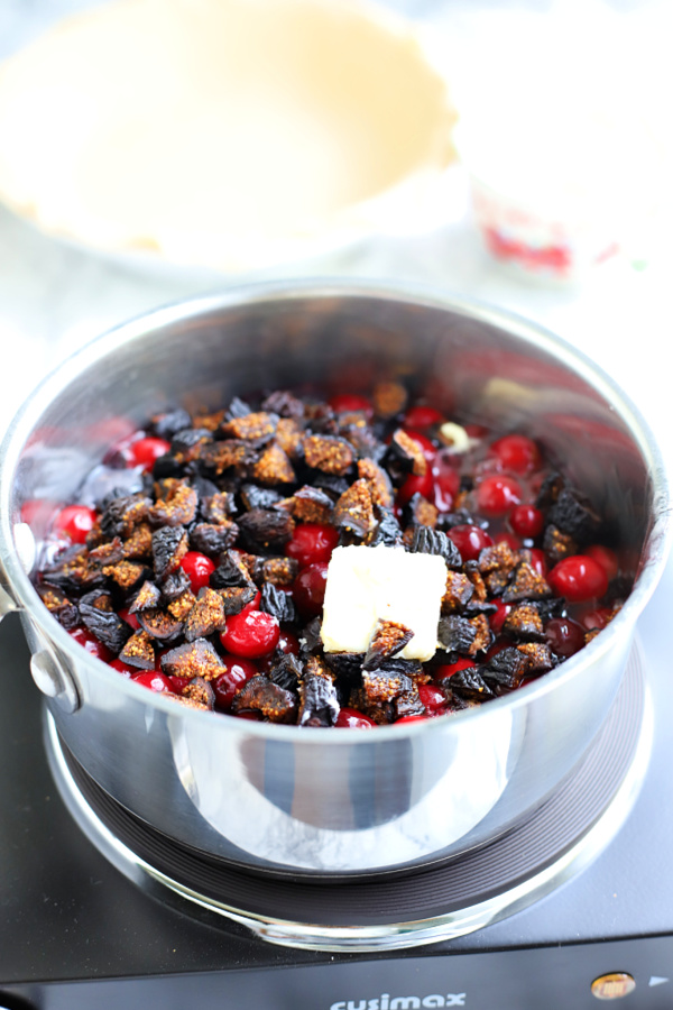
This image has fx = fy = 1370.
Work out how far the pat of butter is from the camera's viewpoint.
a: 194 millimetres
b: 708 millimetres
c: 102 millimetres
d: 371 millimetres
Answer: d
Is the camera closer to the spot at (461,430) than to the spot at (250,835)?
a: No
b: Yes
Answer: a
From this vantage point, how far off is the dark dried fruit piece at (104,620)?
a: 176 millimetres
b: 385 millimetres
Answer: b
